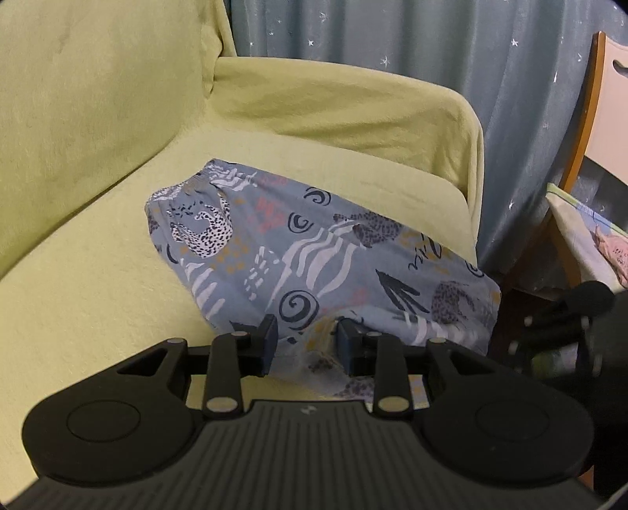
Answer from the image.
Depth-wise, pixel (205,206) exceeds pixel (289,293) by 7 cm.
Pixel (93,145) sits 30 cm from the camera.
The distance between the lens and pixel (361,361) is 9 cm.
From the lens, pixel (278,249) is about 28 cm away.
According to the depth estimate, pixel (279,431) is 5 cm from the camera.
